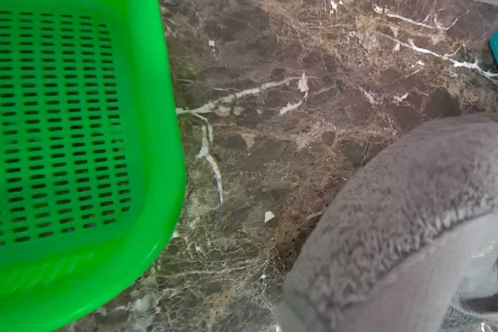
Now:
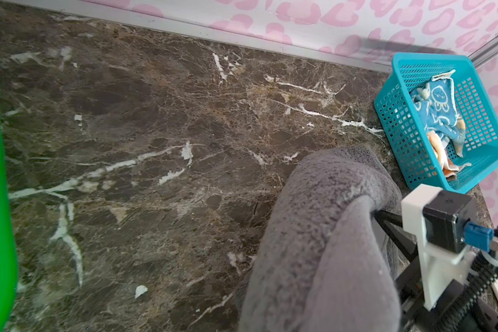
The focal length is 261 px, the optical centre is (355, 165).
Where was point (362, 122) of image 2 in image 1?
[476, 64]
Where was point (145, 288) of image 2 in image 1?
[272, 215]
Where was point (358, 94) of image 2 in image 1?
[471, 30]
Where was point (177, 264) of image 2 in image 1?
[298, 195]
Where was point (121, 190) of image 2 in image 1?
[249, 117]
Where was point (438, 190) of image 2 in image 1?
moved
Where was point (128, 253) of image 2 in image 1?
[257, 179]
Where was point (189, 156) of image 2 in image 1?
[305, 88]
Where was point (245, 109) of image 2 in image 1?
[355, 42]
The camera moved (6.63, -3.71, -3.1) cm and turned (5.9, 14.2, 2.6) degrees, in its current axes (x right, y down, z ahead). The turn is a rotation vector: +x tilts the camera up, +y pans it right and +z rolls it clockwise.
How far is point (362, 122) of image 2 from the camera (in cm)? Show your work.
Same point in image 1: (476, 64)
Lens distortion: small, but non-square pixels can throw off triangulation
Estimated depth ≈ 51.5 cm
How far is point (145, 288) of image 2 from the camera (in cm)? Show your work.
Same point in image 1: (272, 215)
Lens distortion: small, but non-square pixels can throw off triangulation
Estimated depth ≈ 25.4 cm
